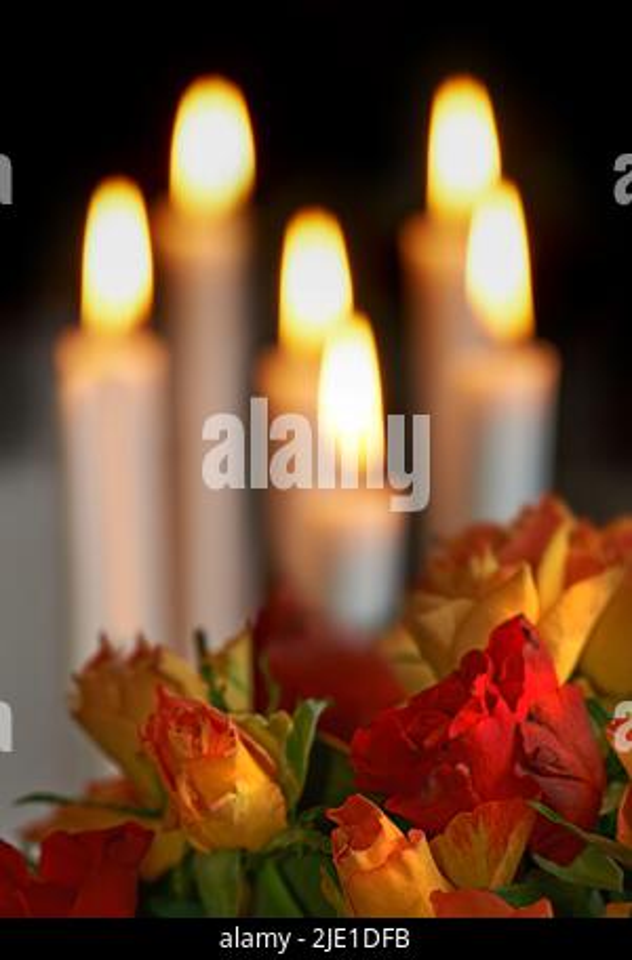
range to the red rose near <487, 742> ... 28.2 inches.
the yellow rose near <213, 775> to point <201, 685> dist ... 2.6 inches.
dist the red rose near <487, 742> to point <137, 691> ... 4.1 inches.
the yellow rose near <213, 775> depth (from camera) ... 28.5 inches.
